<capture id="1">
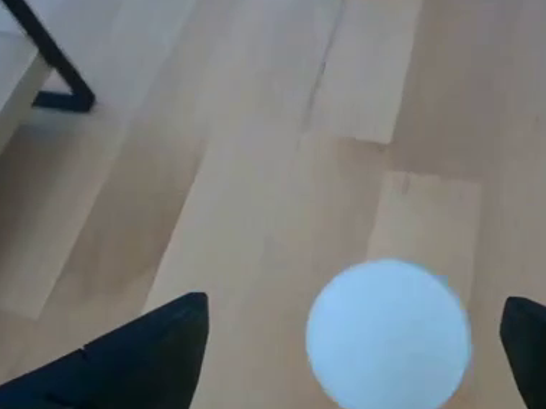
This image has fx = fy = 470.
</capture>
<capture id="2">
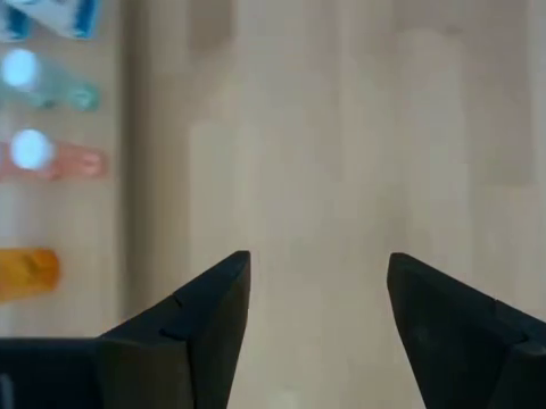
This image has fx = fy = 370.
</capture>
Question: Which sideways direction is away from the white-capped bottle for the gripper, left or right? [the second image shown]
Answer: right

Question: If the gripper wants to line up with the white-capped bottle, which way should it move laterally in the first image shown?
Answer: right

